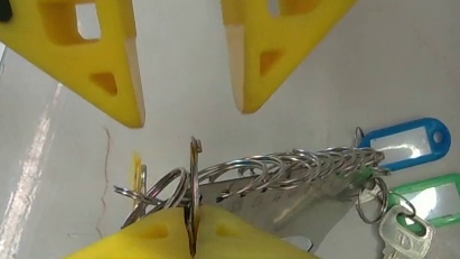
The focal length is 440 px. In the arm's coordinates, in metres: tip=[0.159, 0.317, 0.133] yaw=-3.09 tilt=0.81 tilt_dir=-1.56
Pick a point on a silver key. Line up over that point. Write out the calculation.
Silver key: pixel (404, 248)
Going straight down, the gripper lands at: (180, 231)
Offset right in the picture ≈ 0.106 m
Offset up in the picture ≈ -0.007 m
Picture right, in the arm's axes = (cos(yaw), sin(yaw)) = (cos(-3.09), sin(-3.09)) = (-0.999, -0.052)
Picture up, in the arm's axes = (-sin(yaw), cos(yaw)) = (0.052, -0.999)
Move = offset right × picture right + offset up × picture up = 0.106 × (-0.999, -0.052) + (-0.007) × (0.052, -0.999) = (-0.106, 0.001) m
Target = tip + move = (0.159, 0.317) + (-0.106, 0.001) = (0.053, 0.318) m
Distance to move = √((-0.106)² + 0.001²) = 0.106 m
Lined up before the move (within 0.02 m)? 0.106 ≥ 0.02, so no
